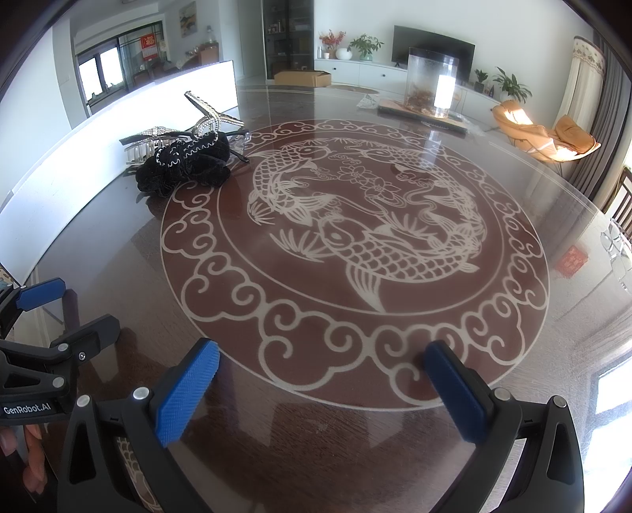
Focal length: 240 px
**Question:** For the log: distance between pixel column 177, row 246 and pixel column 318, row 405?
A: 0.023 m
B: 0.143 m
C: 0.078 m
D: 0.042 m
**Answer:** B

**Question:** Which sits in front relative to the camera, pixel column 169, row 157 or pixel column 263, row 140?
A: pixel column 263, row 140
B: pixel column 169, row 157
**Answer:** B

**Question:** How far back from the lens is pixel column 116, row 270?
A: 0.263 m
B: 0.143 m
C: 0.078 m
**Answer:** B

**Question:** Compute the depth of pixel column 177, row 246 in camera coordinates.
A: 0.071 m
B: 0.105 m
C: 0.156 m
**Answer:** C

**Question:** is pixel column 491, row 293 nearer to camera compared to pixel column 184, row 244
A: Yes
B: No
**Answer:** A

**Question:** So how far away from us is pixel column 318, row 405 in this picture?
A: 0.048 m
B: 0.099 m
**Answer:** B

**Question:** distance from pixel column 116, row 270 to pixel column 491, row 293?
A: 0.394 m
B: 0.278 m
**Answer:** B

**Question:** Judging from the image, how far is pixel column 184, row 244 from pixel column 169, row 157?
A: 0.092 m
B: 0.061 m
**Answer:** A

